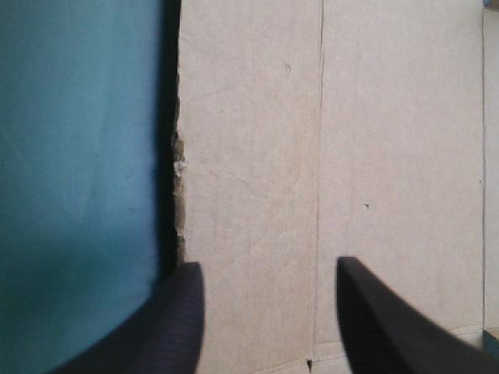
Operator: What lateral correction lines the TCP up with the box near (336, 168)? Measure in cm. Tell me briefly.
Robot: Should be 4.6cm right.
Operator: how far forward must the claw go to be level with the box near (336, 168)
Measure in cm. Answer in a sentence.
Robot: That'd be 15.3cm.
